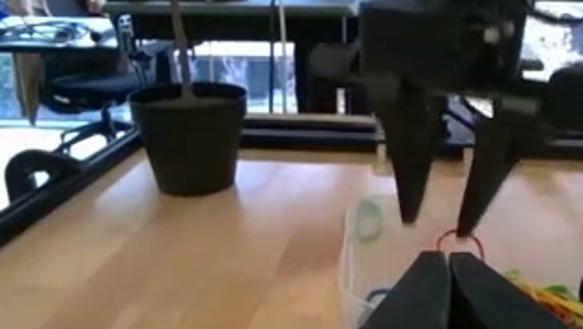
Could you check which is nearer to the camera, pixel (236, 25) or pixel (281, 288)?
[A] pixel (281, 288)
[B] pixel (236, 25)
A
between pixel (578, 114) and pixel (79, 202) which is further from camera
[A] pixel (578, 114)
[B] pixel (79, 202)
B
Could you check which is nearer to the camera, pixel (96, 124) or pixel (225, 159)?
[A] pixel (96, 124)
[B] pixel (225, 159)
B
